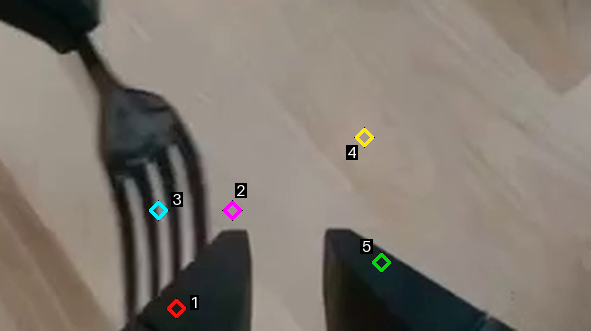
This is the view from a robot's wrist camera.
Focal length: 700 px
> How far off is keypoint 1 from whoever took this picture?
0.076 m
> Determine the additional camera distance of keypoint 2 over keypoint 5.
0.142 m
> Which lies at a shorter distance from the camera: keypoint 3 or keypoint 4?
keypoint 3
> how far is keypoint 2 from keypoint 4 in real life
0.056 m
